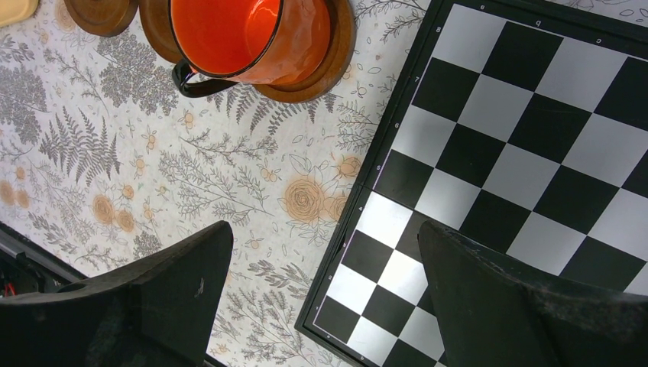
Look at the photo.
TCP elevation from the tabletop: 14 cm
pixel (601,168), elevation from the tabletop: 2 cm
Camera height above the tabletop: 28 cm
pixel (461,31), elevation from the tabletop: 2 cm
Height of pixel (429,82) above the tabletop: 2 cm
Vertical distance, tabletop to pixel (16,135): 0 cm
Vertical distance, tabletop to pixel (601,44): 2 cm
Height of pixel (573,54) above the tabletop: 2 cm
